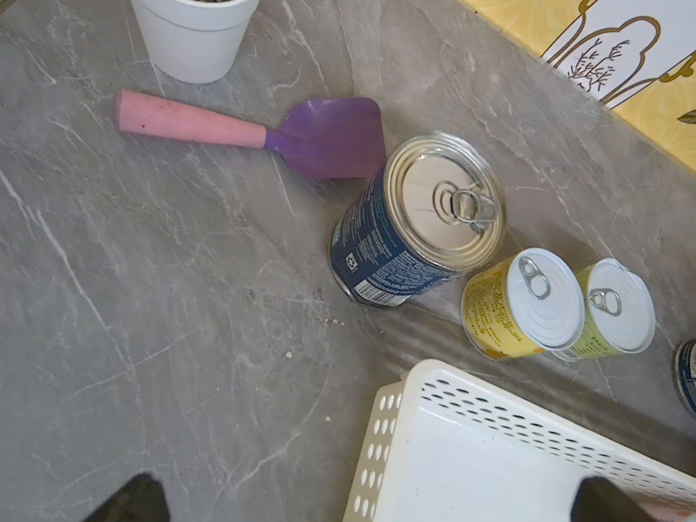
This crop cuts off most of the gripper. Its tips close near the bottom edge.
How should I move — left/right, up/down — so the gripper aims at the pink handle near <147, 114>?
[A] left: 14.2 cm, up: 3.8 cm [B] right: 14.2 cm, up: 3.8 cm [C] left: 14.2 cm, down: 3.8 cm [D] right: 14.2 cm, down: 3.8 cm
[A]

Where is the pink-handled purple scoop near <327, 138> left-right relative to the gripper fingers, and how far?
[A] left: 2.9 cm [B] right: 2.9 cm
[A]

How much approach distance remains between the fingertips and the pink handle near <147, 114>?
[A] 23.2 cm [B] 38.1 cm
[A]

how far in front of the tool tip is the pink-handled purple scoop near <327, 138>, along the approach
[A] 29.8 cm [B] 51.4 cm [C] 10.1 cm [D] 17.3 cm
[A]

